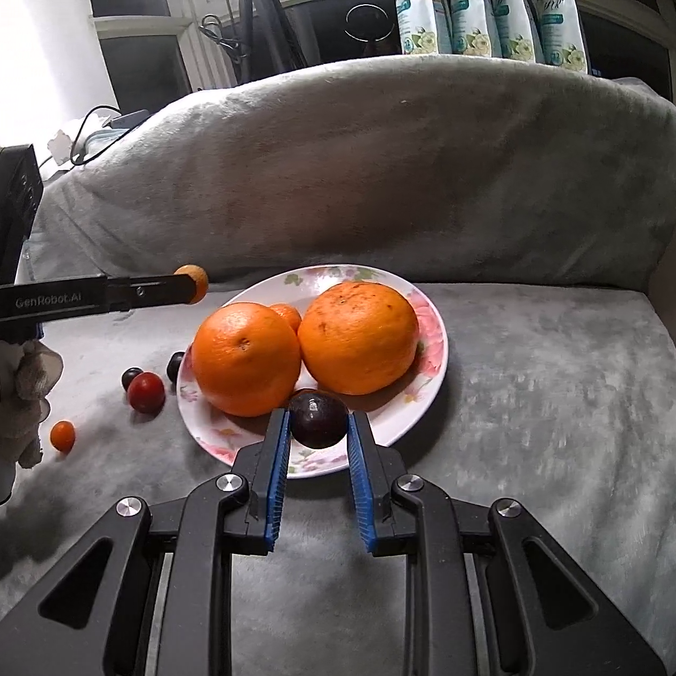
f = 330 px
Relative to where the dark plum-like fruit located at [317, 415] is, is the flowered plate located at [394, 408] farther from the lens or closer to it?
a) closer
b) farther
Answer: b)
Is a gripper opening of 10 millimeters too small to fit around the dark plum-like fruit located at [317, 415]?
a) No
b) Yes
Answer: b)
